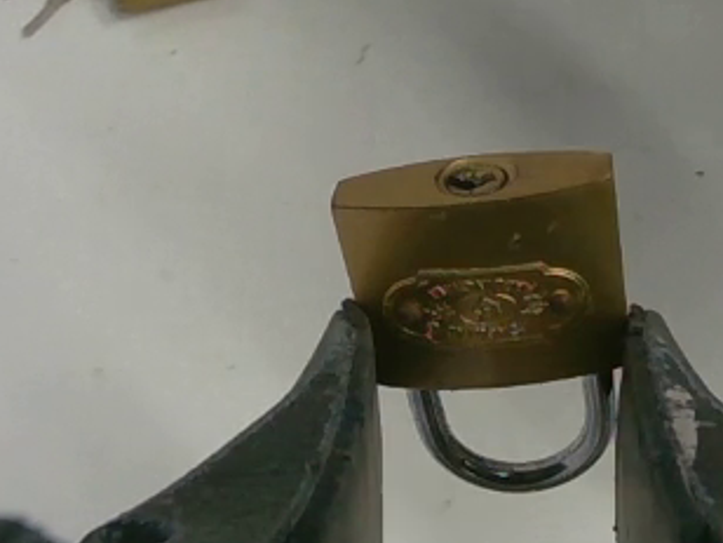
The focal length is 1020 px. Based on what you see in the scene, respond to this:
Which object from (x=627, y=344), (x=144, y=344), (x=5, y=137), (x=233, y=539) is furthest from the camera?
(x=5, y=137)

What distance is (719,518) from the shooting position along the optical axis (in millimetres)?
75

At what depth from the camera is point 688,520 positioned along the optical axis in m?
0.080

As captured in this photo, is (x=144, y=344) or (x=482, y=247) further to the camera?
(x=144, y=344)

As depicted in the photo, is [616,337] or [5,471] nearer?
[616,337]

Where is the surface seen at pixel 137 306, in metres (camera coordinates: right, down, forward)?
(-0.083, 0.013, 0.405)

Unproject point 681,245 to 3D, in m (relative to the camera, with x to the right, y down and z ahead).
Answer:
(0.128, -0.010, 0.392)

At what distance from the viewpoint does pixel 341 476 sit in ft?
0.308

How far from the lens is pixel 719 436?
94mm

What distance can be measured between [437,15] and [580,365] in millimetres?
331

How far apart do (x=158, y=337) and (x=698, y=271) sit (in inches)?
8.23

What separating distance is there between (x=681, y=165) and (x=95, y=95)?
247 millimetres

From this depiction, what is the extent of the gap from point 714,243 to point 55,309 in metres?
0.257

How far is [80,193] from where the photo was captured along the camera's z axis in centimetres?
42.6

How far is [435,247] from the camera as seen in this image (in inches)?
5.21

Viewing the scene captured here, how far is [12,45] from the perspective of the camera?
0.455 meters

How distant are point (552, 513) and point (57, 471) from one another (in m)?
0.176

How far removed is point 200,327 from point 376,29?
5.87 inches

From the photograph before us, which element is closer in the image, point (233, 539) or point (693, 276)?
point (233, 539)

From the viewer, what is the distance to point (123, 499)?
379 mm

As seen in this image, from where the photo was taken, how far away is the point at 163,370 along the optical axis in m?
0.395

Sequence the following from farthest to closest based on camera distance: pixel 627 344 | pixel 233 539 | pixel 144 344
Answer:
pixel 144 344 > pixel 627 344 > pixel 233 539

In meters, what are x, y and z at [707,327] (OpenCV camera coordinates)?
(0.134, 0.022, 0.379)
